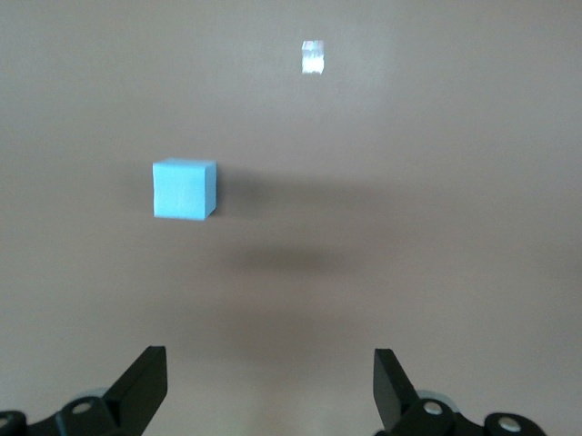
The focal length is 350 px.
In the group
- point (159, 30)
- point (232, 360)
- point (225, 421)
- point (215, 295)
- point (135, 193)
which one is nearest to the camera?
point (159, 30)

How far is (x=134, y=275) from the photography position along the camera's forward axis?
0.505 metres

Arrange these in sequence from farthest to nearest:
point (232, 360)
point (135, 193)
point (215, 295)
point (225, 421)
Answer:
point (225, 421) > point (232, 360) > point (215, 295) > point (135, 193)

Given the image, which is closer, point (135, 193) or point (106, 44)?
point (106, 44)

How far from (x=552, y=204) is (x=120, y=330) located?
2.096 ft

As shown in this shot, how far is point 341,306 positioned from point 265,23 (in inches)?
15.11

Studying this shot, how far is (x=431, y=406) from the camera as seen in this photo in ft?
0.340

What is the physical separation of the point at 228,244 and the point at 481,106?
36.8 centimetres

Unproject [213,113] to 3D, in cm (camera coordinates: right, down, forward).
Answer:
(-10.0, -13.4, 43.5)

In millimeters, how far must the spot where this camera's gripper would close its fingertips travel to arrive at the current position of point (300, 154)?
322

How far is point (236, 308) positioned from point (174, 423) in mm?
252

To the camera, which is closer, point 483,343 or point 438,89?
point 438,89

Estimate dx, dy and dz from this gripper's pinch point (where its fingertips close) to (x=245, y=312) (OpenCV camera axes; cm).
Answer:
(-6.0, 7.1, 35.5)

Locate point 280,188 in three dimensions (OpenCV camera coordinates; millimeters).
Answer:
(-17, -44, 464)

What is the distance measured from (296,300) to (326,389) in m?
0.167

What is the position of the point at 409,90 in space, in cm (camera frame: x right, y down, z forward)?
(14.0, -15.9, 42.3)

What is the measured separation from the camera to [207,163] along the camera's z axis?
44.1 cm

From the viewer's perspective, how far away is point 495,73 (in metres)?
0.415

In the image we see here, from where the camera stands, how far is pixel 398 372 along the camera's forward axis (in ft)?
0.413

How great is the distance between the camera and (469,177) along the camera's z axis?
1.489 ft

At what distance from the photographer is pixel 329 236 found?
482mm

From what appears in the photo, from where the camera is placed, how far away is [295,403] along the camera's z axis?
0.569 metres

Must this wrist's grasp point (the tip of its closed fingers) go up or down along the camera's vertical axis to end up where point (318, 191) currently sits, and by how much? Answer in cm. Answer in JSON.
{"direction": "up", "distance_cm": 10.3}

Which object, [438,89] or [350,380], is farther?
[350,380]

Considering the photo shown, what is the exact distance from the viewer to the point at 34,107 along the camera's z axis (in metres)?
0.436

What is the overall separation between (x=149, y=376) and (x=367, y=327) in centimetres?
43.5

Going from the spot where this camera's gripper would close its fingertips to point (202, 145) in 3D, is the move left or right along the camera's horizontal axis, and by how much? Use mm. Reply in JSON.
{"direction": "left", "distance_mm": 106}
